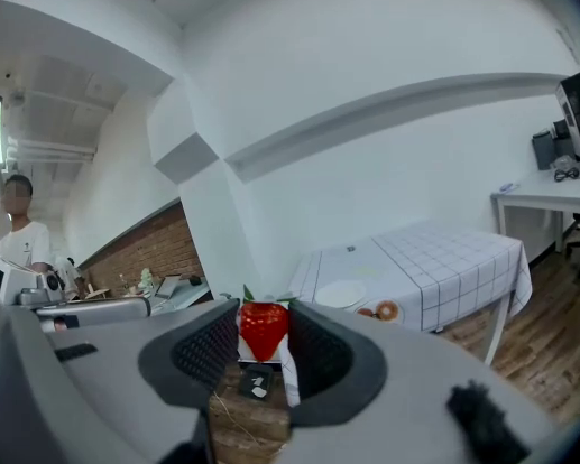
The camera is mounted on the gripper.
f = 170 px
Question: how about the surface at (306, 185), is it farther than 35 centimeters from the camera
Answer: Yes

Question: How much more depth does the surface at (172, 248) have than the surface at (154, 112)? Answer in a sentence.
Answer: The additional distance from the camera to the surface at (172, 248), beyond the surface at (154, 112), is 47.9 centimeters.

Question: camera to the surface at (186, 152) distance pls
Answer in a sentence.
Answer: The range from the camera to the surface at (186, 152) is 69.8 centimeters.

